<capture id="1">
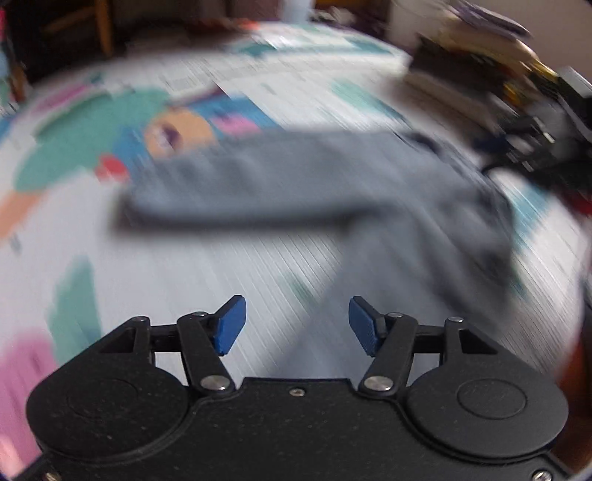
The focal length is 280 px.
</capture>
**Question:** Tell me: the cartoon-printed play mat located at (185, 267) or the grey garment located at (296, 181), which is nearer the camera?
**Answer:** cartoon-printed play mat

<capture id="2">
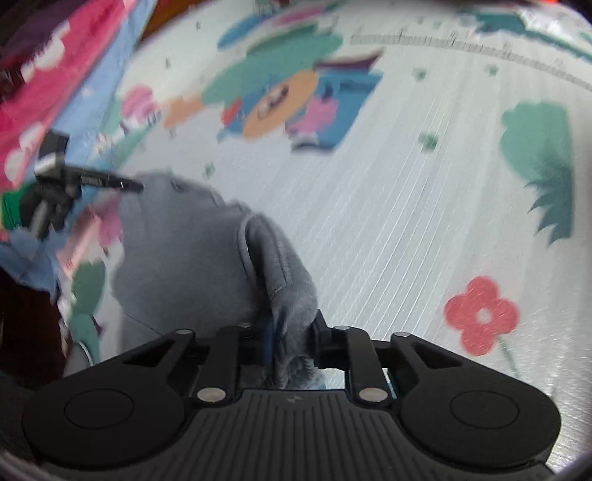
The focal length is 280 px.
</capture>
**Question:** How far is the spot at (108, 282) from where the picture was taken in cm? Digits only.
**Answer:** 39

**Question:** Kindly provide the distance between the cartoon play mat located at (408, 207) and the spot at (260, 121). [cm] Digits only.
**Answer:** 28

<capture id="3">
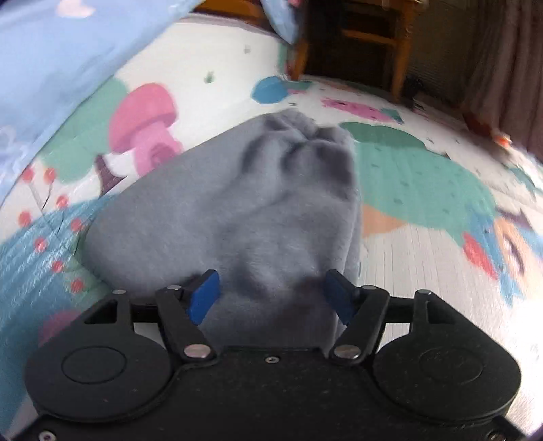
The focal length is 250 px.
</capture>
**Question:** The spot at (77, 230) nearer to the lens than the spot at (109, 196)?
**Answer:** yes

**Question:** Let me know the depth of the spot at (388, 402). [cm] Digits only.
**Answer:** 4

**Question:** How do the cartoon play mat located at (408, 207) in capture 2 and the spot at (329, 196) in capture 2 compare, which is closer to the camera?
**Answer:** cartoon play mat located at (408, 207) in capture 2

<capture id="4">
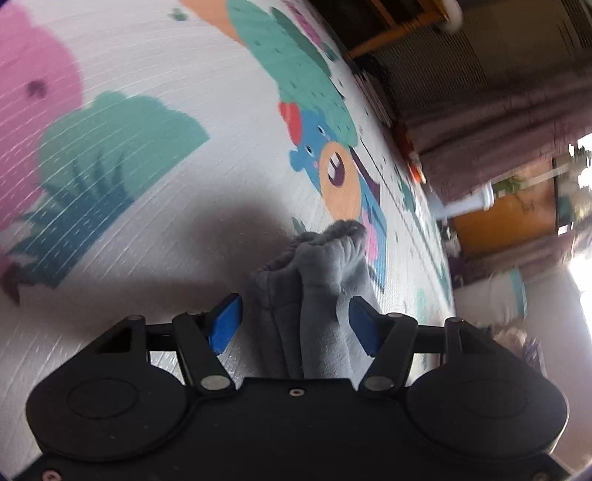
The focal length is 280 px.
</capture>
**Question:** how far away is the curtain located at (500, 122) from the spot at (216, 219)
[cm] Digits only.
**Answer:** 100

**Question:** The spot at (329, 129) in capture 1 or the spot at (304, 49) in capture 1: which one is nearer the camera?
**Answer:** spot at (329, 129) in capture 1

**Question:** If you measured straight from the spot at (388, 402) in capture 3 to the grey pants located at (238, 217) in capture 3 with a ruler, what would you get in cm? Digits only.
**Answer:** 16

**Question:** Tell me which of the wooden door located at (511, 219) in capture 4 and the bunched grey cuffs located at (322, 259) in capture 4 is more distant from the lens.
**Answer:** wooden door

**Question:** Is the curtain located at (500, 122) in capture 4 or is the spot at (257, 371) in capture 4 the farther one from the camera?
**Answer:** curtain located at (500, 122) in capture 4

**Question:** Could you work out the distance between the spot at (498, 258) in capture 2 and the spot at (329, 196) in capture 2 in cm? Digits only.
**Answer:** 18

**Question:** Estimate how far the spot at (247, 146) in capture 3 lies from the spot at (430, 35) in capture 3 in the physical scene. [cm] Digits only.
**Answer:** 124

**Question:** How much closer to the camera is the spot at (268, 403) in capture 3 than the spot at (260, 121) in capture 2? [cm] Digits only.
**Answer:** 35

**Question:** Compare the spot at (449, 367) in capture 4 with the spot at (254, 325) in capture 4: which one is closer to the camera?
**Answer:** spot at (449, 367) in capture 4

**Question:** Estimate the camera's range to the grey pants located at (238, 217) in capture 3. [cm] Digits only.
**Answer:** 18

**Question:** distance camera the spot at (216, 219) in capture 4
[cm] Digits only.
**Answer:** 18

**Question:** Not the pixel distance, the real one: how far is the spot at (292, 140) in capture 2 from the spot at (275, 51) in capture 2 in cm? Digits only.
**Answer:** 38

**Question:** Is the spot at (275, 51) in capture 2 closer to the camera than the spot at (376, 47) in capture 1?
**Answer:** yes

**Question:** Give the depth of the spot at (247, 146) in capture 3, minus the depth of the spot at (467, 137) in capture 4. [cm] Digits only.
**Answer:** -57

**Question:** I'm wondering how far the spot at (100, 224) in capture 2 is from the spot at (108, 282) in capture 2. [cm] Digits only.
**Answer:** 19

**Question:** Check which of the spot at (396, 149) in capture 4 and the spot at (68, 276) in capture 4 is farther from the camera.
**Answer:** spot at (396, 149) in capture 4

